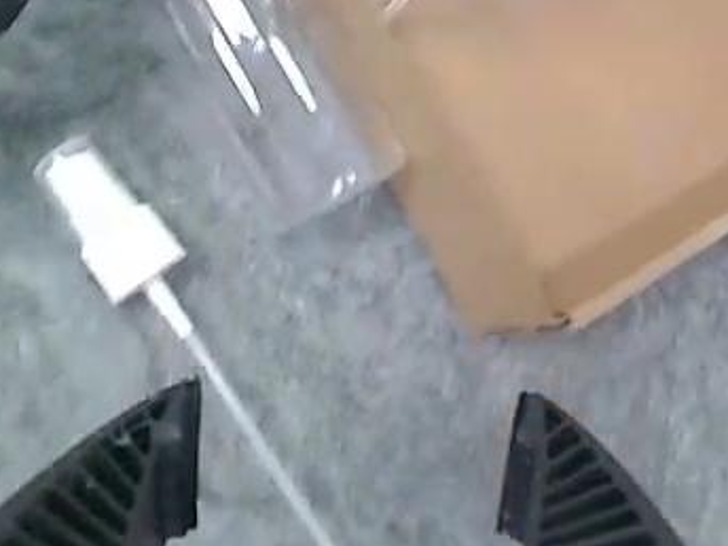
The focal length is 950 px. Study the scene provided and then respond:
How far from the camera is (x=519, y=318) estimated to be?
0.849 feet

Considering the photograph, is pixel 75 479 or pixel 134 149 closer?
pixel 75 479

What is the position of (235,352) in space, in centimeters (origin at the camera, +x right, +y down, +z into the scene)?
(-3.6, 2.3, 26.9)

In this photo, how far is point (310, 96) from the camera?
281 millimetres

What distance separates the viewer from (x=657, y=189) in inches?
12.46

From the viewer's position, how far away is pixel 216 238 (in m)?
0.270

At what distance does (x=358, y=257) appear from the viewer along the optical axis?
283mm

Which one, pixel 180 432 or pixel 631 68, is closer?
pixel 180 432

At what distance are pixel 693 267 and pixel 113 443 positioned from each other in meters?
0.249

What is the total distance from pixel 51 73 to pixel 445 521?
0.562 ft

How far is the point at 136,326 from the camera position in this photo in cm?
26.1

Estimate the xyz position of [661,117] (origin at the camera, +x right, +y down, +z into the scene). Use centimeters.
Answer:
(9.7, -5.1, 32.0)

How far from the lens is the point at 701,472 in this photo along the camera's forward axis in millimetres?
314

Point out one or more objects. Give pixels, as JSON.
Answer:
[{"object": "uncapped clear bottle", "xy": [271, 51]}]

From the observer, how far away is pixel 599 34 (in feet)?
1.037

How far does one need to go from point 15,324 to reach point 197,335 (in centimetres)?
4.9

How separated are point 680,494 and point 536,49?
14.9 centimetres
